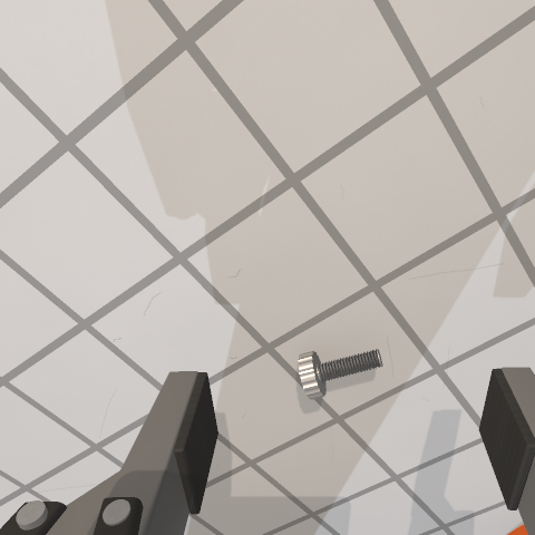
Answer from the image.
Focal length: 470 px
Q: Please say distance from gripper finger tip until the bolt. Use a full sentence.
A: From the fingertips, the distance to the bolt comes to 2.2 cm.
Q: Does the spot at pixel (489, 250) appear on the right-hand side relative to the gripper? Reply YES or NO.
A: YES.
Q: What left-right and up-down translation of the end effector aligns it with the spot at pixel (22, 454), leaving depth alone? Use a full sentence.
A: The in-plane displacement between the gripper axis and the spot at pixel (22, 454) amounts to 11.9 cm to the left and 5.5 cm down.
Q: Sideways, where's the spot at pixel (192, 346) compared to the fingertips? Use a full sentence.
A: To line the gripper up with the spot at pixel (192, 346), it needs to move 4.9 cm to the left.
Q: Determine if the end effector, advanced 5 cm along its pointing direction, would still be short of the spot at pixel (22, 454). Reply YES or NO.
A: NO.
